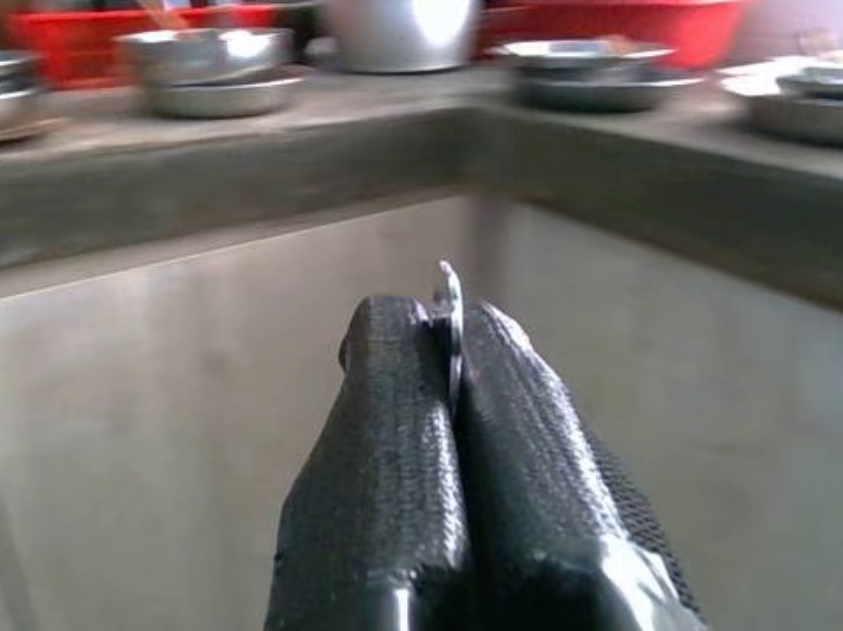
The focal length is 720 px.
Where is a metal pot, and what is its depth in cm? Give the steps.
Position in the image: (397, 22)
Endpoints: (325, 21), (477, 21)
Span in the image = 477 − 325 = 152 px
Real span ≈ 19.3 cm
Distance from the camera = focal length × real span ÷ span in the image = 720 × 19.3 ÷ 152 = 91.4 cm
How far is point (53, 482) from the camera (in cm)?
56.1
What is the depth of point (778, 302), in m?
0.51
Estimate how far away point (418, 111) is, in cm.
65.3
